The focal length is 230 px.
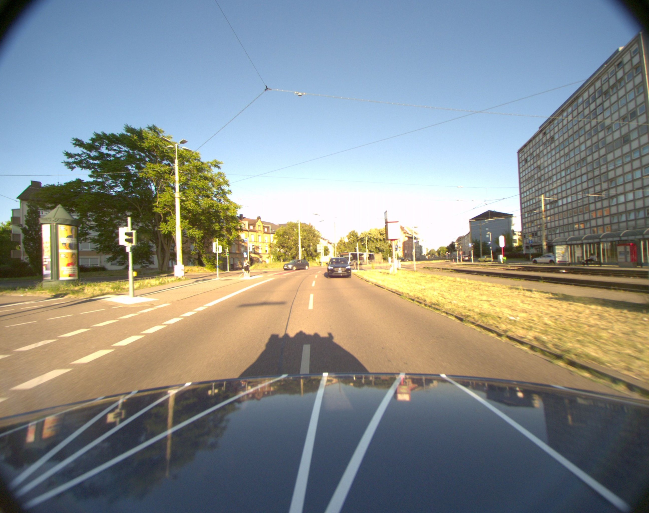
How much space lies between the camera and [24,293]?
486 inches

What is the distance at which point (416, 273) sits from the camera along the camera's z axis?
2056 cm

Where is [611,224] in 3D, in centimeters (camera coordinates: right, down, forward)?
(4735, -567, 3783)

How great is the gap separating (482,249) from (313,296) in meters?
76.0

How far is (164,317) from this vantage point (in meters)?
6.76

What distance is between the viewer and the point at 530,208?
61733mm

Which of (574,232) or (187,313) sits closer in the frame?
(187,313)

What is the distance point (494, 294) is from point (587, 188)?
5486 cm

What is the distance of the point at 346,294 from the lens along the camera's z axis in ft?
34.9

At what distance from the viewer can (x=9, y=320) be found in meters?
7.35

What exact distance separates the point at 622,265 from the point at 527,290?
18.6 metres

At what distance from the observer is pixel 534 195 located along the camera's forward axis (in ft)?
194

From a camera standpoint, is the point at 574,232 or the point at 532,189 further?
the point at 532,189

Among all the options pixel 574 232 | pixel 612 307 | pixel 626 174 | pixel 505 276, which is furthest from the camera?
pixel 574 232

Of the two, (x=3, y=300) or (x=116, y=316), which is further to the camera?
(x=3, y=300)

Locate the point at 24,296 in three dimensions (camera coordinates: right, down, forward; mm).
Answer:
(-15896, 1984, 12032)

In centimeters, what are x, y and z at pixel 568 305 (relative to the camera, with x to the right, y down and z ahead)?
(778, 148, 733)

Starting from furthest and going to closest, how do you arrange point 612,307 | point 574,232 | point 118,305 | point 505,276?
point 574,232, point 505,276, point 118,305, point 612,307

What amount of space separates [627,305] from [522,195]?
77.9m

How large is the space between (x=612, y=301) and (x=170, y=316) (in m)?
14.3

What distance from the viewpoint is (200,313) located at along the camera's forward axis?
7210 mm

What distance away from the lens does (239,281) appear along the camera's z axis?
672 inches

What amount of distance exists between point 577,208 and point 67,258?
73.4 metres
